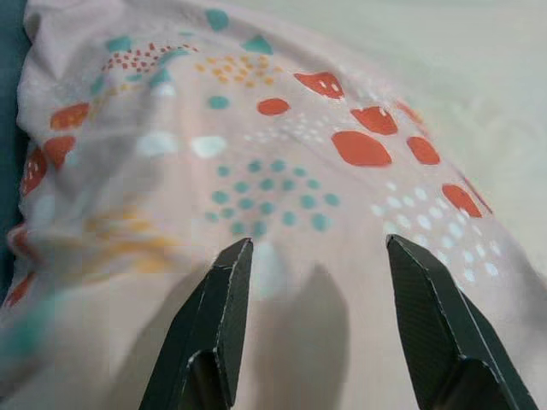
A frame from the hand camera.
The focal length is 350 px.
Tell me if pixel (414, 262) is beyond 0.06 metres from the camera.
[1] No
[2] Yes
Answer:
2
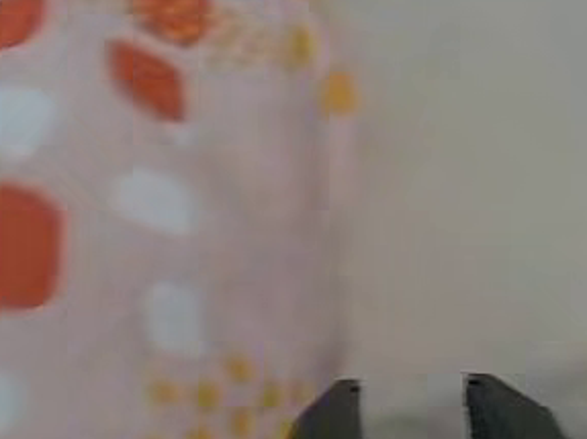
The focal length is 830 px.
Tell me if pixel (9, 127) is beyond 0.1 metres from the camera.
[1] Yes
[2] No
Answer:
1
